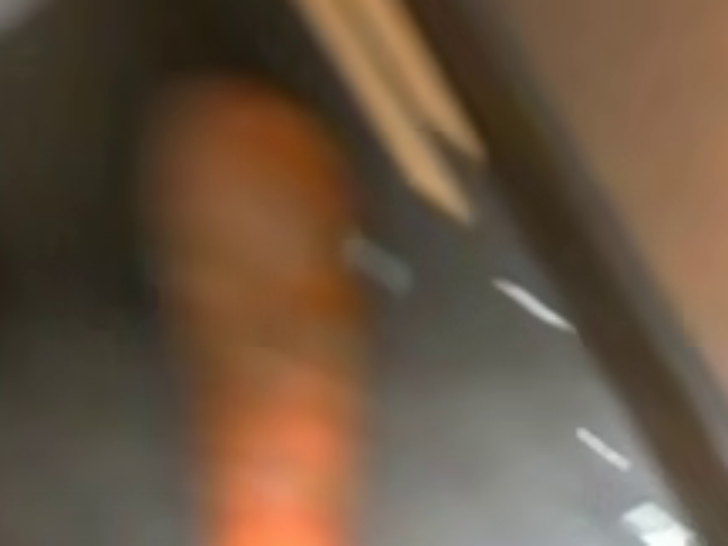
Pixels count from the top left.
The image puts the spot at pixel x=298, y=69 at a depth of 0.193 m.
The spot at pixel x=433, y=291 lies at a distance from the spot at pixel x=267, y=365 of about 0.032 m.
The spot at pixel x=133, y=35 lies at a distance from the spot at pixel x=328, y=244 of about 0.049 m.
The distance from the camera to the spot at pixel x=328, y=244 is 0.193 m.
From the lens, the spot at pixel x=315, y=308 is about 0.193 m away.
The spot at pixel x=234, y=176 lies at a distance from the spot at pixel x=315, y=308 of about 0.027 m.
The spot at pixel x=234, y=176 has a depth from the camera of 0.194 m.
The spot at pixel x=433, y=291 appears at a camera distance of 0.191 m.
